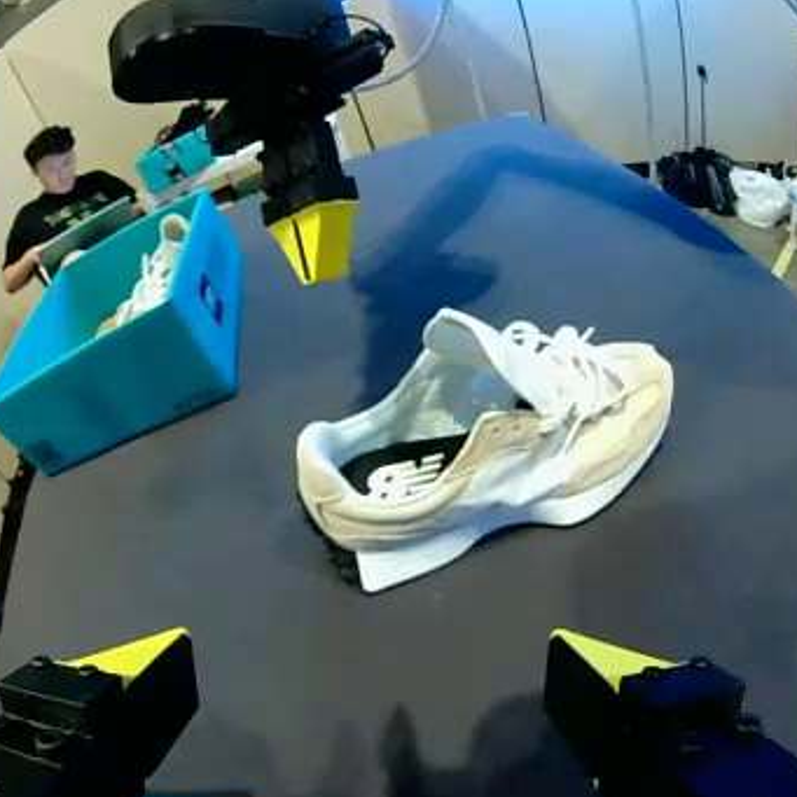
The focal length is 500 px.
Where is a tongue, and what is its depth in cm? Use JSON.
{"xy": [475, 335], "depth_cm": 25.1}
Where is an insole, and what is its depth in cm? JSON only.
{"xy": [396, 473], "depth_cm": 33.7}
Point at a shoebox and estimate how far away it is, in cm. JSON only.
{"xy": [75, 391], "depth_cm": 47.1}
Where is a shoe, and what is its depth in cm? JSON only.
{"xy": [522, 426], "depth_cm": 27.2}
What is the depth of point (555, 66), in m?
1.576
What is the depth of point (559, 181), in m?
0.637
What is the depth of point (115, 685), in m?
0.066
